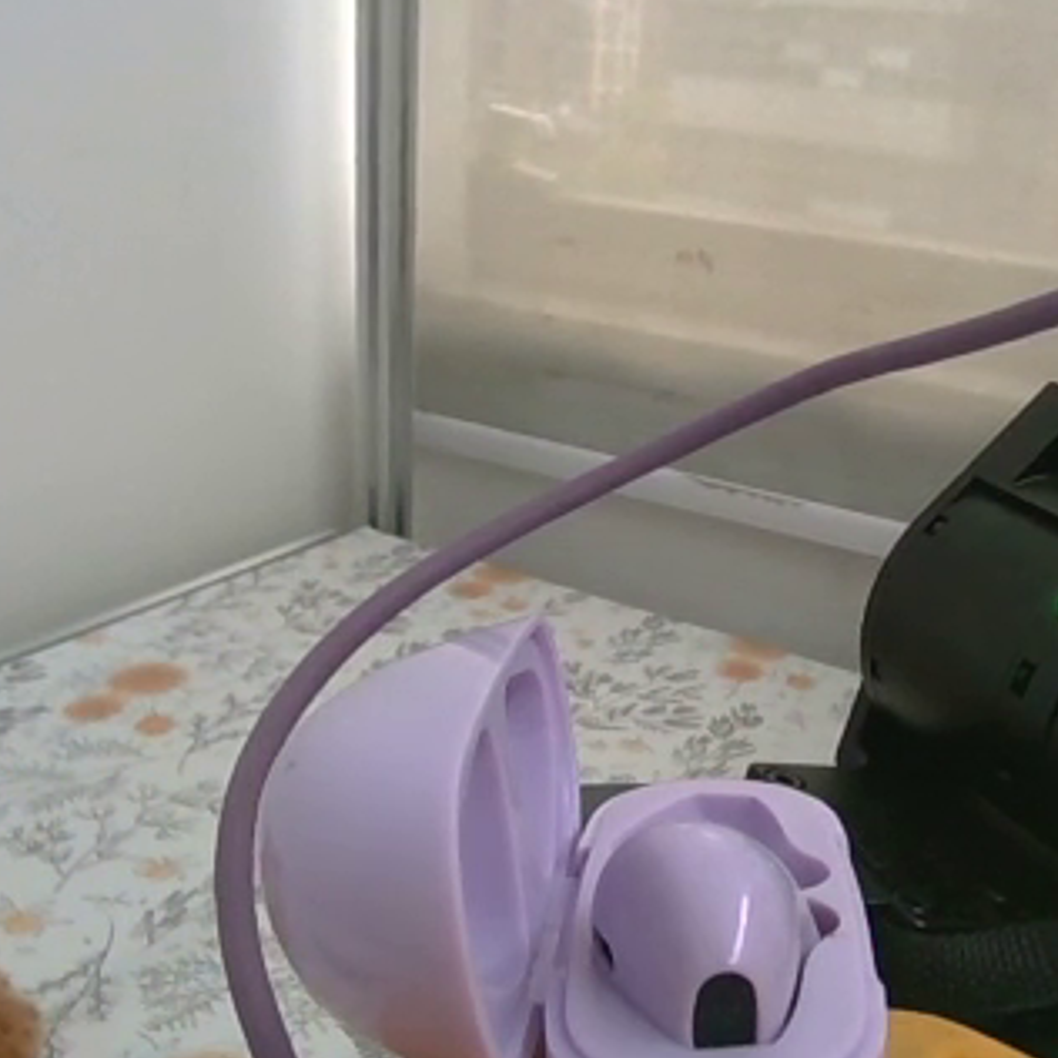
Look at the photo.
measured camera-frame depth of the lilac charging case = 7 cm
